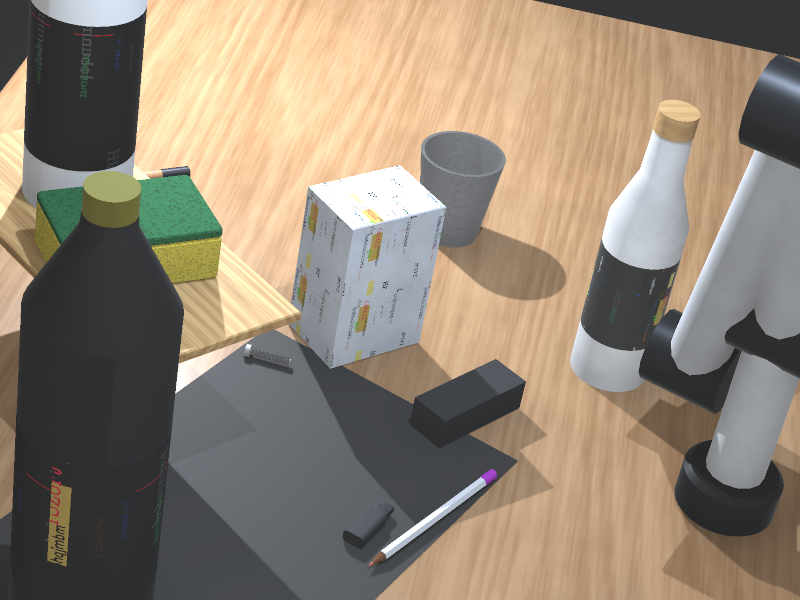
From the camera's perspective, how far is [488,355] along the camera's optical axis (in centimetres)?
141.6

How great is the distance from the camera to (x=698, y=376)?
4.198 feet

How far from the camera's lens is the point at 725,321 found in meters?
1.204

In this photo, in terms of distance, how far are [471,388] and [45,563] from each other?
15.20 inches

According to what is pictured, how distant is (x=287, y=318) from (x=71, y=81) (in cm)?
20.9

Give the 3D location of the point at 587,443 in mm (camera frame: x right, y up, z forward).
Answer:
(137, -105, 1348)

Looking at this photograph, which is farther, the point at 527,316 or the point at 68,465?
the point at 527,316

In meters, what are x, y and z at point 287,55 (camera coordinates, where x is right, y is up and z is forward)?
(-0.107, 0.233, 1.754)

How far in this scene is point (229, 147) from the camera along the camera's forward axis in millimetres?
1604

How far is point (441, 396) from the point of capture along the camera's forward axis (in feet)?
4.343

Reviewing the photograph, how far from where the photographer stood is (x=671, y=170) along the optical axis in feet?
4.283

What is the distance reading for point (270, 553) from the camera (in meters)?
1.203

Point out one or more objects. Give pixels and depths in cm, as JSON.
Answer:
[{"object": "block", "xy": [467, 403], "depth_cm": 132.2}, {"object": "cup", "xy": [461, 181], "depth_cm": 148.1}]

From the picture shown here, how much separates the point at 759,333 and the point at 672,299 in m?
0.316

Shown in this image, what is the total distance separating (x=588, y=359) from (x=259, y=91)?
1.525 feet

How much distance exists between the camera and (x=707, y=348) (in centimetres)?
124.2

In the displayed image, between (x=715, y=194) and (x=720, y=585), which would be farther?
(x=715, y=194)

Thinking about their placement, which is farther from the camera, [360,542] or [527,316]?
[527,316]
